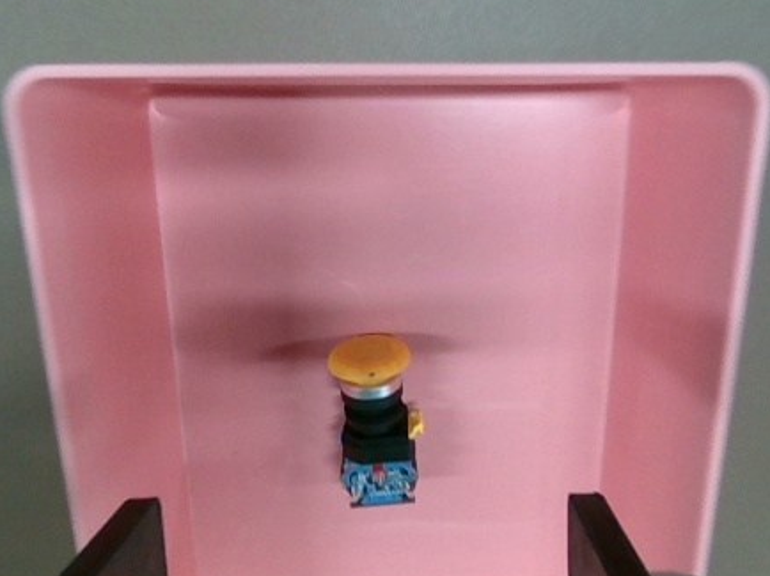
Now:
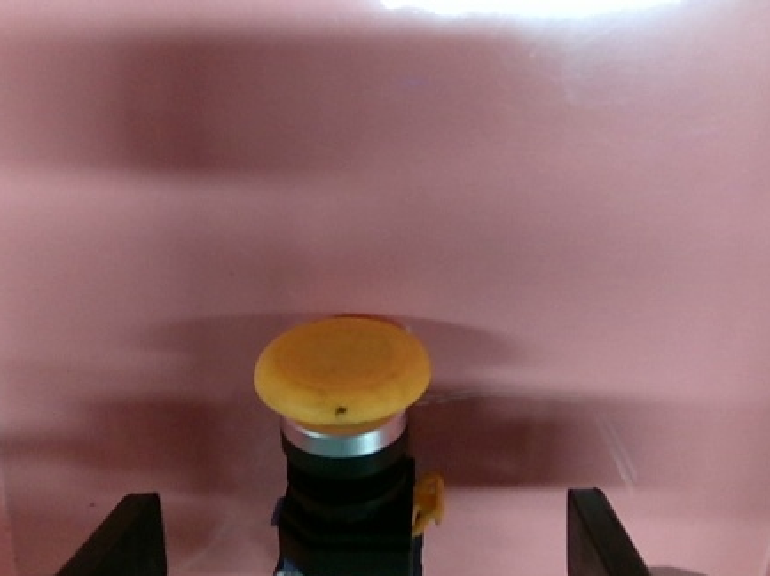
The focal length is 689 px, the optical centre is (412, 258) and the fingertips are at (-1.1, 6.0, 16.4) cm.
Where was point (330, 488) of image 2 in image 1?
[367, 416]
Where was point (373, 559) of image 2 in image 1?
[391, 449]
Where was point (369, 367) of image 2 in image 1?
[382, 355]
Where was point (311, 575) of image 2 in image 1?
[361, 462]
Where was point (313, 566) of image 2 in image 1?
[361, 457]
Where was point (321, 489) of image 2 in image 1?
[363, 417]
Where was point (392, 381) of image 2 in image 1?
[393, 361]
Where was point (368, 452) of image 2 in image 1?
[384, 396]
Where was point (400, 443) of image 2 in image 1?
[399, 391]
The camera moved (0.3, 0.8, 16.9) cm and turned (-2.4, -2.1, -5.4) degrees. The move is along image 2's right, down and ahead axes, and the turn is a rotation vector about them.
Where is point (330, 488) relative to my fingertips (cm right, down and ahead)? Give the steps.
In image 1: (367, 416)
Lens distortion: small
Without the rotation = (367, 416) rotated by (2.4, 2.1, 5.4) degrees = (379, 382)
Disparity in y = 382 − 488 = -106 px
Pixels from centre = 382 − 258 = 124 px
Depth = (focal length × move down − pixels from centre × move ahead) ÷ disparity = (689 × 0.8 − 124 × 16.9) ÷ (-106) = (551.2 − 2095.6) ÷ (-106) = -1544.4 ÷ (-106) = 14.6 cm
Right of the camera = (x − centre x) × depth ÷ focal length = (330 − 412) × 14.6 ÷ 689 = -1.7 cm
Down from the camera = (y − centre y) × depth ÷ focal length = (488 − 258) × 14.6 ÷ 689 = 4.9 cm
From the fingertips = (right, down, depth) − fingertips = (-1.7, 4.9, 14.6) − (-1.1, 6.0, 16.4) = (-0.6, -1.1, -1.8) cm
Between the fingers? maybe
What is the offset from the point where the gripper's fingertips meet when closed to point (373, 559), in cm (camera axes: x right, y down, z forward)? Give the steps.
In image 1: (391, 449)
Lens distortion: small
Without the rotation = (391, 449) rotated by (2.4, 2.1, 5.4) degrees = (400, 417)
Disparity in y = 417 − 559 = -142 px
Pixels from centre = 417 − 258 = 159 px
Depth = (focal length × move down − pixels from centre × move ahead) ÷ disparity = (689 × 0.8 − 159 × 16.9) ÷ (-142) = (551.2 − 2687.1) ÷ (-142) = -2135.9 ÷ (-142) = 15.0 cm
Right of the camera = (x − centre x) × depth ÷ focal length = (373 − 412) × 15.0 ÷ 689 = -0.8 cm
Down from the camera = (y − centre y) × depth ÷ focal length = (559 − 258) × 15.0 ÷ 689 = 6.6 cm
From the fingertips = (right, down, depth) − fingertips = (-0.8, 6.6, 15.0) − (-1.1, 6.0, 16.4) = (0.3, 0.6, -1.4) cm
Between the fingers? yes
